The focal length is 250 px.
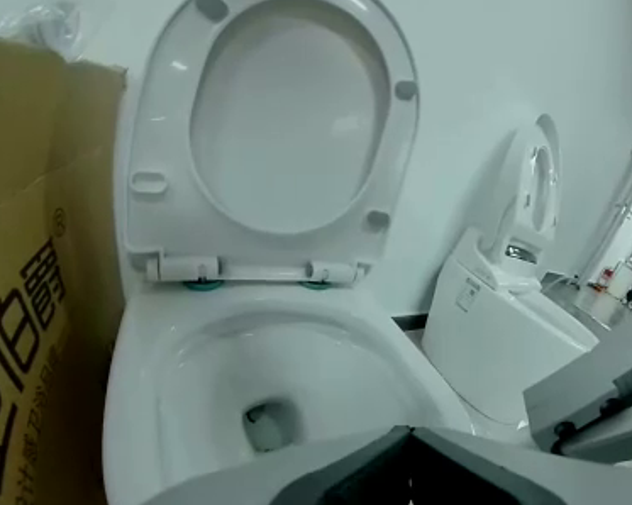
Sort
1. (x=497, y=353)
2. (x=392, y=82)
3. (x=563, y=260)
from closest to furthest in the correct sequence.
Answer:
(x=392, y=82) < (x=497, y=353) < (x=563, y=260)

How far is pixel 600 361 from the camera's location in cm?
7.9

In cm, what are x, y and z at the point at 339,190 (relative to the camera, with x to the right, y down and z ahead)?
(3.1, -8.8, 37.2)

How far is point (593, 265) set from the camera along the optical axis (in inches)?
61.69

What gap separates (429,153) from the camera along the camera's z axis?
661 mm

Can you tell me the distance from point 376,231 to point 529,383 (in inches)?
26.36

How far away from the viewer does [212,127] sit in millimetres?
300

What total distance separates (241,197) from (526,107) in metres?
0.971

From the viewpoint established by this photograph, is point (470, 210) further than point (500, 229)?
Yes

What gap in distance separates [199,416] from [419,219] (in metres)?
0.729

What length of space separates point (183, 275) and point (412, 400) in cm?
32.6

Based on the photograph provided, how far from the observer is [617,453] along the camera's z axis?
4.4 cm

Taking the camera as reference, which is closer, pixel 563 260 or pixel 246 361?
pixel 246 361

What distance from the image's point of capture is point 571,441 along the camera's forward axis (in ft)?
0.225

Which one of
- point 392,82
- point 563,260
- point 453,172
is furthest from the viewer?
point 563,260

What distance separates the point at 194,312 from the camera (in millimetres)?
317

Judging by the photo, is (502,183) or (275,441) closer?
(275,441)

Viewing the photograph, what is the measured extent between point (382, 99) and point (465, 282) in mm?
610

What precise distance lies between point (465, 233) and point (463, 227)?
30 mm

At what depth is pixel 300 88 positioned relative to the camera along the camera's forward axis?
0.316 meters

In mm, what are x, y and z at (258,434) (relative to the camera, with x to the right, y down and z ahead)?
(-130, 330, 423)

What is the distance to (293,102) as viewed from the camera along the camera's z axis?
1.050 feet

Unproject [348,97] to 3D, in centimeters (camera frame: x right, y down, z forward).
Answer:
(3.2, -21.1, 33.6)
